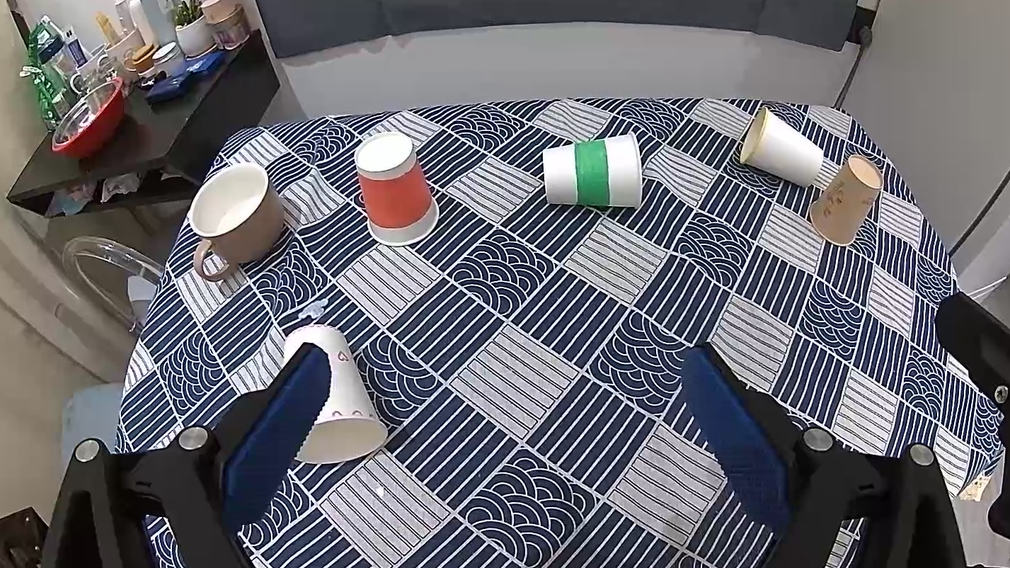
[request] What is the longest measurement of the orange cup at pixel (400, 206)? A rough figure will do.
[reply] about 4 in
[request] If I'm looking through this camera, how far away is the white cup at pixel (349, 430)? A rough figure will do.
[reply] about 10 in
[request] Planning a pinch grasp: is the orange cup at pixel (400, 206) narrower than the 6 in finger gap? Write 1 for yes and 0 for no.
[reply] 1
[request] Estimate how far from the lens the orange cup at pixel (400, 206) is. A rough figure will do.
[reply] about 15 in
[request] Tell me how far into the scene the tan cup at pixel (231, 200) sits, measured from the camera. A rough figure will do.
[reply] about 16 in
